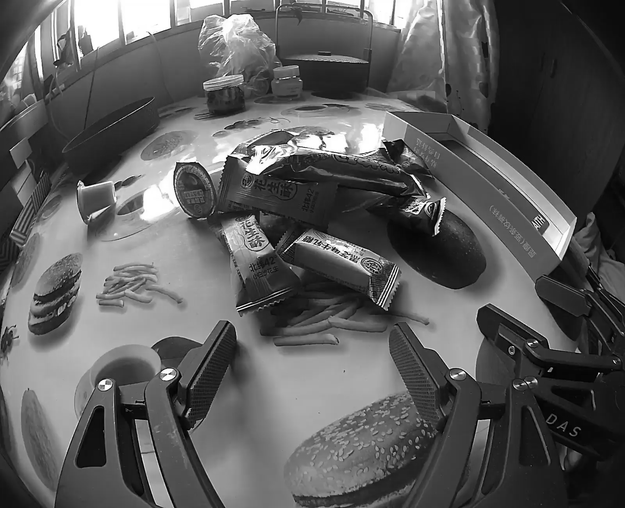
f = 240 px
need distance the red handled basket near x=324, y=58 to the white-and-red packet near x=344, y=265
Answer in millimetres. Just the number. 494
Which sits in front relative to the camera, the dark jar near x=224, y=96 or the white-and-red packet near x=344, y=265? white-and-red packet
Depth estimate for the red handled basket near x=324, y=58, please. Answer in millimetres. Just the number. 369
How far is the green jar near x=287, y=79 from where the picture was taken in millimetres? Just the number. 339
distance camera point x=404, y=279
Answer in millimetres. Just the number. 142
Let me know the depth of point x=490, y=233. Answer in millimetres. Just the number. 170
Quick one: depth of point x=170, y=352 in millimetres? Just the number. 111
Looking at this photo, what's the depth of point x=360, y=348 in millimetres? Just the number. 117
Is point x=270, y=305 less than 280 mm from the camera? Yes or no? Yes.
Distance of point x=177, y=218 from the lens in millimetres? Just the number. 171
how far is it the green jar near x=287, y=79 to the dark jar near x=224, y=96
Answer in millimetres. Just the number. 117
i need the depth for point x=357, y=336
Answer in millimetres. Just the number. 121
